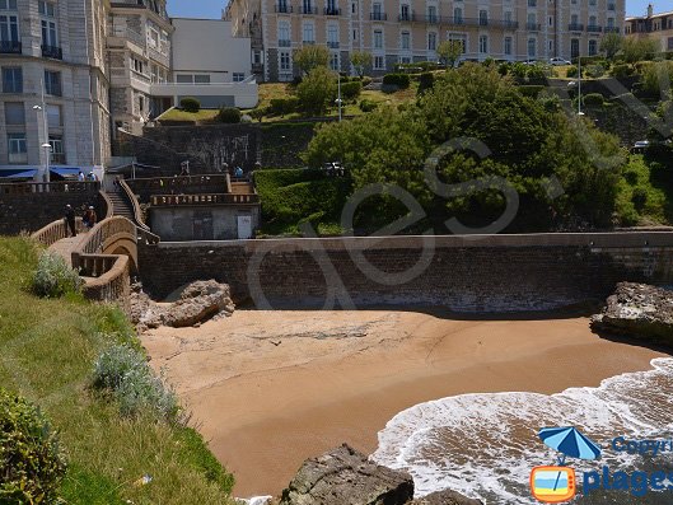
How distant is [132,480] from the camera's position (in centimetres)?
708

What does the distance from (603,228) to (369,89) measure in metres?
27.2

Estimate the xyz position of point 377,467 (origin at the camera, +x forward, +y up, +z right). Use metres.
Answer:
(9.73, -3.24, 0.61)

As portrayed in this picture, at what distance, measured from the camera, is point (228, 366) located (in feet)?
57.6

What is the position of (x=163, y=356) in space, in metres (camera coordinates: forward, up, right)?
(18.12, -2.92, -4.85)

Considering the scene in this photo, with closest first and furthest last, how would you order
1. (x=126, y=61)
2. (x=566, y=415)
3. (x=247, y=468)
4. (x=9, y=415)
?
(x=9, y=415)
(x=247, y=468)
(x=566, y=415)
(x=126, y=61)

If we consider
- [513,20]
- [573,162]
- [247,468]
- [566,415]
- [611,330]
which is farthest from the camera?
[513,20]

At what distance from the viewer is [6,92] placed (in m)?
34.0

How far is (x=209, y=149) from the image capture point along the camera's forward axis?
138 ft

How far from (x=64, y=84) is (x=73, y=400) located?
103 feet

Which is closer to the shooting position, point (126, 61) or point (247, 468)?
point (247, 468)

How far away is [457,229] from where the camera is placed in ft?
98.7

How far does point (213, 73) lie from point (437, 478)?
167 feet

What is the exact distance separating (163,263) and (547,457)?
1575 cm

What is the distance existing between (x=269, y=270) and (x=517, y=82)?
35.1m

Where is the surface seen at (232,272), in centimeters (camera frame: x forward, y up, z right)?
(2387, -75, -385)

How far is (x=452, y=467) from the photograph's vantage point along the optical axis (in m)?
12.3

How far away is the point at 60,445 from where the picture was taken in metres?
6.45

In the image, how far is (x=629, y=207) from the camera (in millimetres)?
33737

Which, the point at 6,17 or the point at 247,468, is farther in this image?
the point at 6,17

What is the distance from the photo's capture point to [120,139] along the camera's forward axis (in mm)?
41478

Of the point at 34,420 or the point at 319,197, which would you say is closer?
the point at 34,420

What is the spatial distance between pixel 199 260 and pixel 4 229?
9708 millimetres
